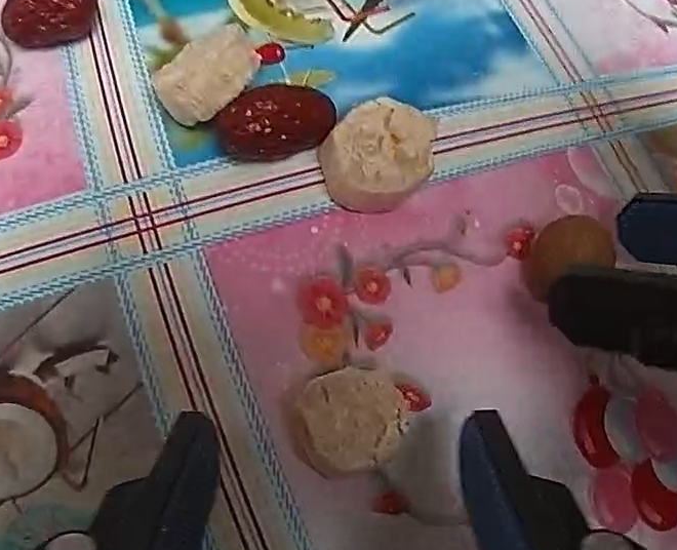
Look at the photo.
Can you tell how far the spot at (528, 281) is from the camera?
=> 6.2 inches
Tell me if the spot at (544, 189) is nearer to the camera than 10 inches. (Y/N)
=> Y
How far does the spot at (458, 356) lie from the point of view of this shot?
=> 5.9 inches
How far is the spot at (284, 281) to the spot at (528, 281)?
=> 2.5 inches
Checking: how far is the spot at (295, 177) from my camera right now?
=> 6.3 inches
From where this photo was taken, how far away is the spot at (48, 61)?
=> 6.2 inches
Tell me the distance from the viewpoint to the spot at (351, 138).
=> 5.9 inches
